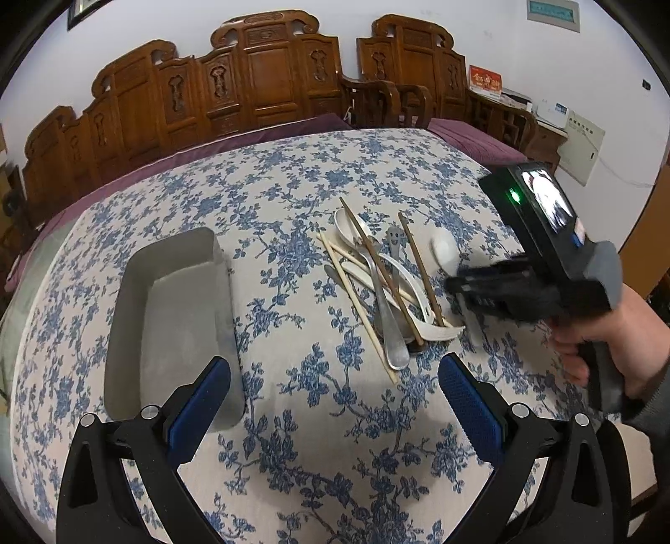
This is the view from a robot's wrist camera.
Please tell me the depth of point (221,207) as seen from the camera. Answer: Around 38 cm
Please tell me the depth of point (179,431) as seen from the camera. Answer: Around 6 cm
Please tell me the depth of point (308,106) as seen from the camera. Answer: Around 103 cm
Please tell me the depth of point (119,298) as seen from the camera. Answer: Around 20 cm
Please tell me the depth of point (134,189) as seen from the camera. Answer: Around 49 cm
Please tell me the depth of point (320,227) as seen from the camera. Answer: Around 34 cm
